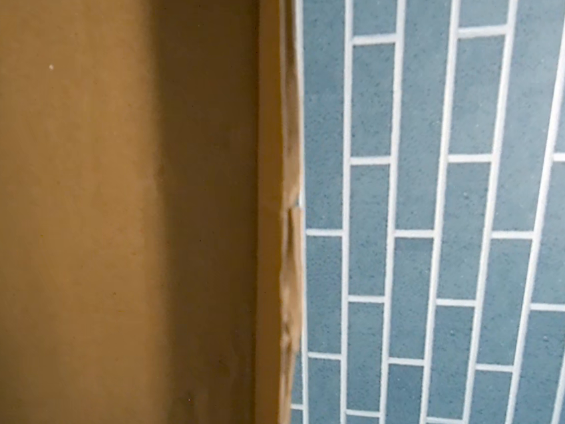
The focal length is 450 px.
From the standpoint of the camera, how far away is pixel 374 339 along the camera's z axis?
0.453 meters

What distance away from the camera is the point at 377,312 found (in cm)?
44.6

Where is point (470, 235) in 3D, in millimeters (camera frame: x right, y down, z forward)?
(168, 23, 415)

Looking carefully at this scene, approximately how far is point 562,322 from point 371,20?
0.305 metres

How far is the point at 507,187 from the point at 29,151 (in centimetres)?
38.8

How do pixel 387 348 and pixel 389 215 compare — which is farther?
pixel 387 348

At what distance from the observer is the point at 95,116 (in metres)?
0.106

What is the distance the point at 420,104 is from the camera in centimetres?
39.9

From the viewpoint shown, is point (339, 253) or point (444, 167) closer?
point (444, 167)

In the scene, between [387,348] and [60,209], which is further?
[387,348]

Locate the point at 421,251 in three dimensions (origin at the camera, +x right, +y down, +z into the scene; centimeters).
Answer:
(12.9, 3.7, 42.5)

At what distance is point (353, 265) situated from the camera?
439 mm

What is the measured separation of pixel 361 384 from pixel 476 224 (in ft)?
0.625

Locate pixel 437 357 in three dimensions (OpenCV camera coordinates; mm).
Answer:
(154, 137, 445)

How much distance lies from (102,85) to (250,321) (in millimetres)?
63

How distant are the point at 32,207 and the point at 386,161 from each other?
0.343 metres

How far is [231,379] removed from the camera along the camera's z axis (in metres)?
0.114

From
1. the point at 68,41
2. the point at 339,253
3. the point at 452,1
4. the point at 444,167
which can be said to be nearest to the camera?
the point at 68,41

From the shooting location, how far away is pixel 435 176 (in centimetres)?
40.9

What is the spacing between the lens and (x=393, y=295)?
43.9cm

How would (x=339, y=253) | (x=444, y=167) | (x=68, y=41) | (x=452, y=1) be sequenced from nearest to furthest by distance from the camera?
1. (x=68, y=41)
2. (x=452, y=1)
3. (x=444, y=167)
4. (x=339, y=253)

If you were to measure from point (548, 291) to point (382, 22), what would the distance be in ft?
0.869

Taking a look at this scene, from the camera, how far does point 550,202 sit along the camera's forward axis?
15.67 inches
